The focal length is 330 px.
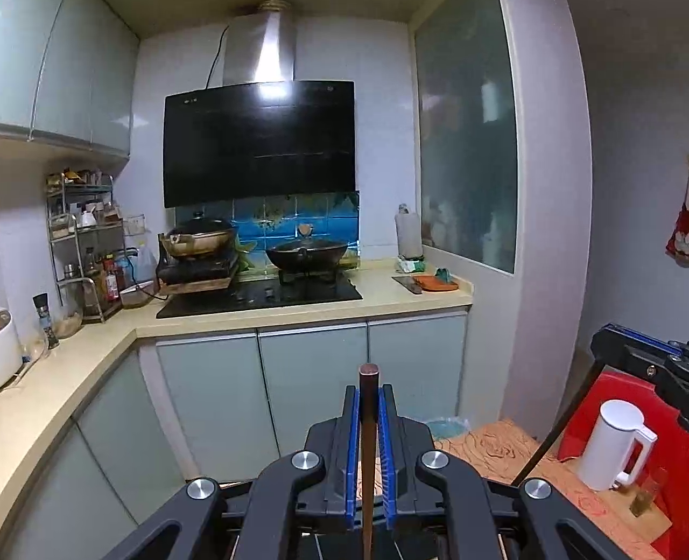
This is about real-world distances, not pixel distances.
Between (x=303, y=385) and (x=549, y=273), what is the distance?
35.18 inches

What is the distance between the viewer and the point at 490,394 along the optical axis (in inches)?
40.38

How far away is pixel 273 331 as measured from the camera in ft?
3.439

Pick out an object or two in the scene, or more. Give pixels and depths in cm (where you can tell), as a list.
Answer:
- orange rose-pattern cloth (499,448): 52.0 cm
- brown chopstick (367,486)
- red chair (688,443)
- beige L-shaped counter (42,405)
- white kettle (610,446): 53.7 cm

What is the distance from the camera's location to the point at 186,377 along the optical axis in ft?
3.362

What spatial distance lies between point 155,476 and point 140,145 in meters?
1.442

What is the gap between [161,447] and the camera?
995 mm

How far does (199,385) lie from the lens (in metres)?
1.039

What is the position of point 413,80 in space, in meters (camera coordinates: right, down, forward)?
(0.332, -1.040, 1.465)

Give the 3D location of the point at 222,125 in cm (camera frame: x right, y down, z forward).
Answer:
(-52.9, -67.4, 125.6)

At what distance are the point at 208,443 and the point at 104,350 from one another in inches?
22.34

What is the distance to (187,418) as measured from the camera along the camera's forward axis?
1.061 metres

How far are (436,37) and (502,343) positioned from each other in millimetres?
1324

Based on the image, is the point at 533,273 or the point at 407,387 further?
the point at 407,387

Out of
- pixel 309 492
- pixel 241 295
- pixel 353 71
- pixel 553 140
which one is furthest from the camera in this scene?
pixel 353 71

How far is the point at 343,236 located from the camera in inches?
62.49

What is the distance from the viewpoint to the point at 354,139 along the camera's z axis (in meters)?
1.376

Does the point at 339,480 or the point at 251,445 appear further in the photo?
the point at 251,445
